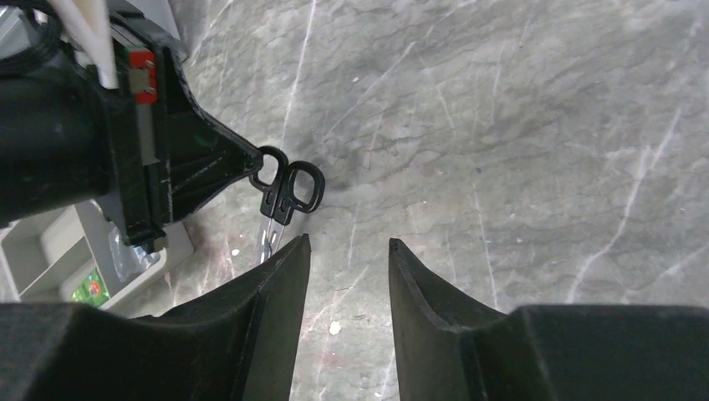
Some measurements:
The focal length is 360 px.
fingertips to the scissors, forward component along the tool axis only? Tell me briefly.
About 75 millimeters, forward only.

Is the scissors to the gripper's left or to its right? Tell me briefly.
Left, judging by the image.

